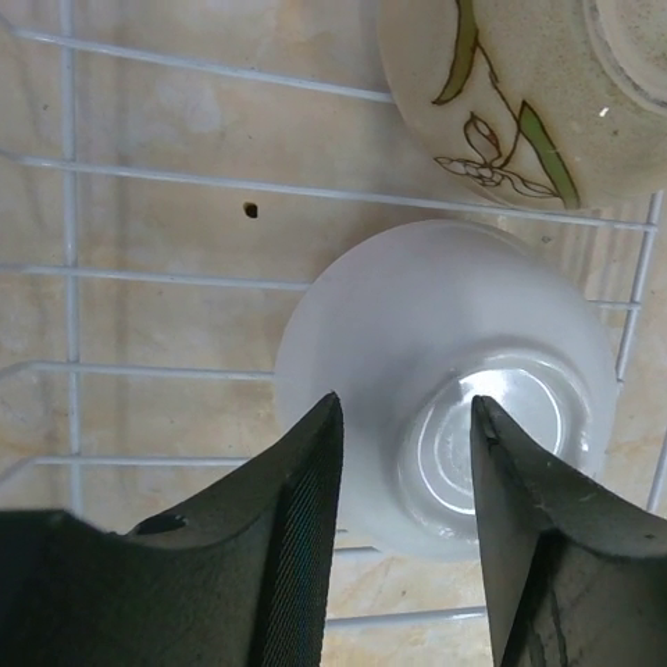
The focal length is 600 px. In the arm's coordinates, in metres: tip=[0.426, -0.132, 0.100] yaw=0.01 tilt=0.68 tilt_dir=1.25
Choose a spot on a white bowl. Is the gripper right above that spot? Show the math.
White bowl: at (435, 320)
Where the gripper would land: (404, 407)
Offset right in the picture ≈ 0.009 m
Offset up in the picture ≈ 0.021 m
Picture right, in the arm's axes = (cos(yaw), sin(yaw)) = (cos(0.01), sin(0.01)) = (1.000, 0.010)
Picture up, in the arm's axes = (-sin(yaw), cos(yaw)) = (-0.010, 1.000)
Move = offset right × picture right + offset up × picture up = 0.009 × (1.000, 0.010) + 0.021 × (-0.010, 1.000) = (0.009, 0.021) m
New position = tip + move = (0.426, -0.132) + (0.009, 0.021) = (0.435, -0.111) m
Length of the move = √(0.009² + 0.021²) = 0.023 m
Lined up (within 0.02 m)? 0.023 ≥ 0.02, so no
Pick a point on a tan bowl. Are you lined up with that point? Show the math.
Tan bowl: at (571, 97)
Where the gripper would land: (404, 407)
Offset right in the picture ≈ 0.037 m
Offset up in the picture ≈ 0.074 m
Picture right, in the arm's axes = (cos(yaw), sin(yaw)) = (cos(0.01), sin(0.01)) = (1.000, 0.010)
Picture up, in the arm's axes = (-sin(yaw), cos(yaw)) = (-0.010, 1.000)
Move = offset right × picture right + offset up × picture up = 0.037 × (1.000, 0.010) + 0.074 × (-0.010, 1.000) = (0.036, 0.074) m
New position = tip + move = (0.426, -0.132) + (0.036, 0.074) = (0.462, -0.058) m
Length of the move = √(0.036² + 0.074²) = 0.082 m
Lined up (within 0.02 m)? 0.082 ≥ 0.02, so no
